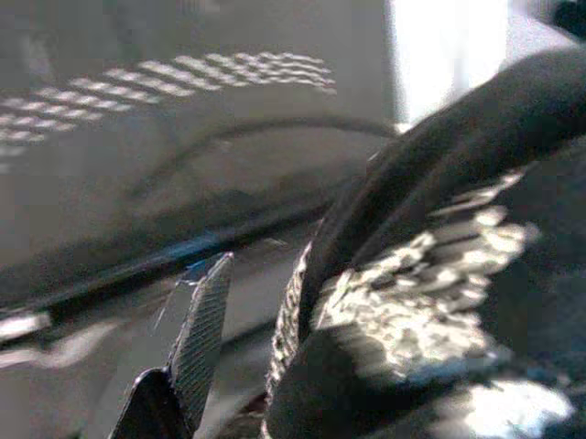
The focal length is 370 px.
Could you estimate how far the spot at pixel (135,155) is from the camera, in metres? 0.282 meters
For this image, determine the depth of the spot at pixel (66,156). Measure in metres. 0.258 meters
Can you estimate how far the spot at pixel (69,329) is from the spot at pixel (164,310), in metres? 0.249 meters
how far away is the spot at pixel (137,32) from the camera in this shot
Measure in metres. 0.250 meters
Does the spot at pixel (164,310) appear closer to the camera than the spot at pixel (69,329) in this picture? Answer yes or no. yes
